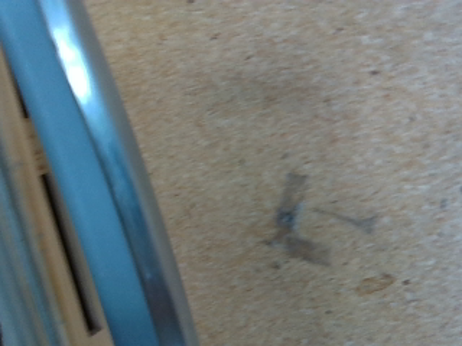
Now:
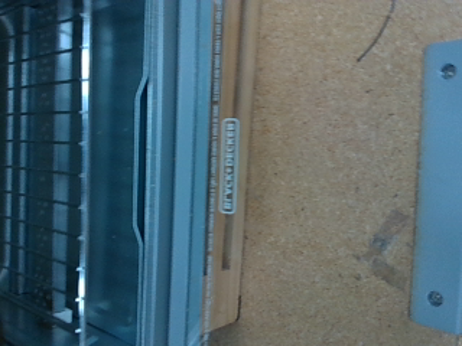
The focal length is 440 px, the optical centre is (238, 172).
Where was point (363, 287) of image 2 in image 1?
[286, 276]
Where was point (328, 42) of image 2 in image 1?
out of view
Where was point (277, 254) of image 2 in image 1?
[184, 267]
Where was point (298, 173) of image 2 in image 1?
[172, 165]
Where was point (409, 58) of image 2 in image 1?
out of view
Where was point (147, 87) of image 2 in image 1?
out of view
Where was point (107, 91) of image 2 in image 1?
out of view
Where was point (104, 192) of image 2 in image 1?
out of view
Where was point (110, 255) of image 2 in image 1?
out of view
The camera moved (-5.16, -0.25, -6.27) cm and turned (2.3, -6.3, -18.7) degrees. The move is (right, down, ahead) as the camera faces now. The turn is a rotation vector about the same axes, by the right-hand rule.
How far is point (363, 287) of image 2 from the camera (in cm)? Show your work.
In image 1: (286, 276)
Lens distortion: small
Without the rotation = (286, 276) rotated by (-2.3, 6.3, 18.7) degrees = (296, 314)
Shift in x = 296 − 363 = -67 px
Pixels from centre = 296 − 238 = 58 px
Depth = (focal length × move right − pixels from centre × move ahead) ÷ shift = (440 × (-5.16) − 58 × (-6.27)) ÷ (-67) = (-2270.4 − (-363.66)) ÷ (-67) = -1906.74 ÷ (-67) = 28.5 cm
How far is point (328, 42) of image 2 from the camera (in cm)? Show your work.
In image 1: out of view, so can't triangulate
Depth by eye ≈ 30.2 cm
